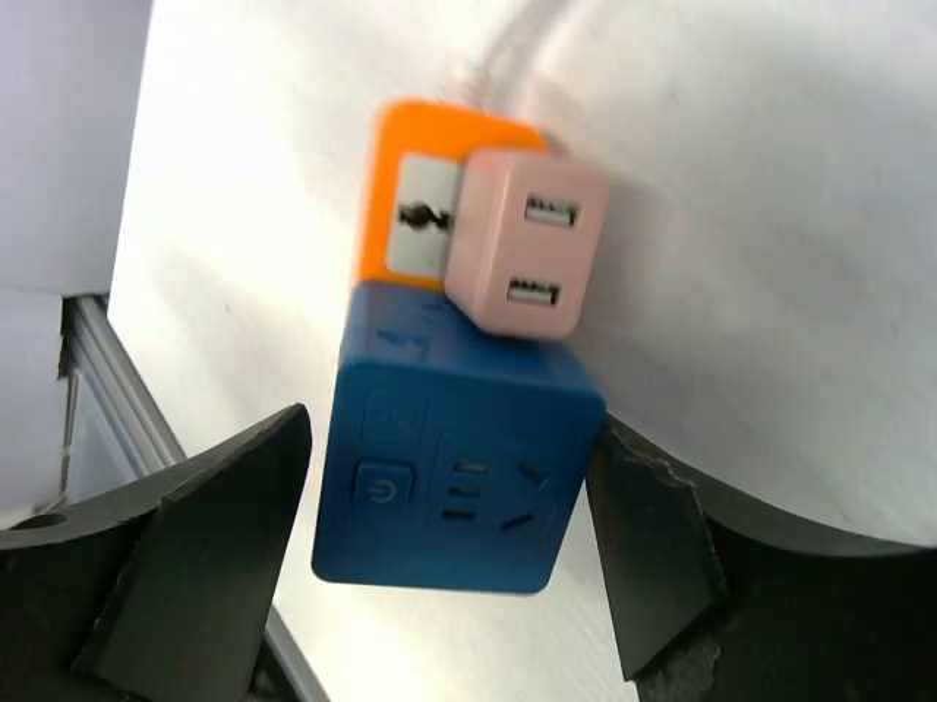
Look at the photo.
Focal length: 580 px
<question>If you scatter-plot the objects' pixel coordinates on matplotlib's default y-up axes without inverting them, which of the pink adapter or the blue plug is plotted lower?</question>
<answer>the pink adapter</answer>
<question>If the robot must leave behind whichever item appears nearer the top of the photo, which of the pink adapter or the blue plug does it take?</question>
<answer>the blue plug</answer>
